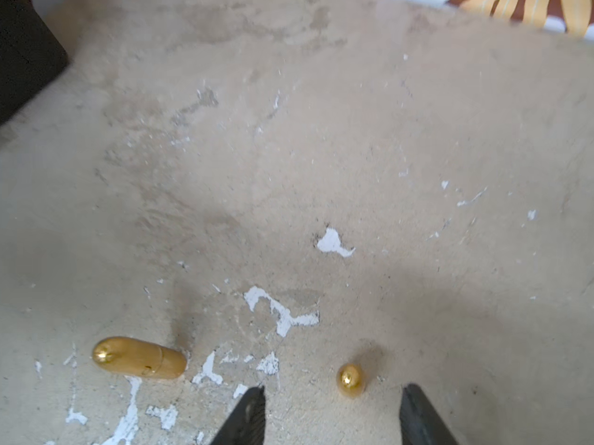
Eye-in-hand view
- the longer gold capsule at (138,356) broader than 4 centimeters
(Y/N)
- N
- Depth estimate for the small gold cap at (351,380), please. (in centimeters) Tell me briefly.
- 18.2 centimeters.
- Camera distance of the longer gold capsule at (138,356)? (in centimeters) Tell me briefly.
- Around 18.2 centimeters.
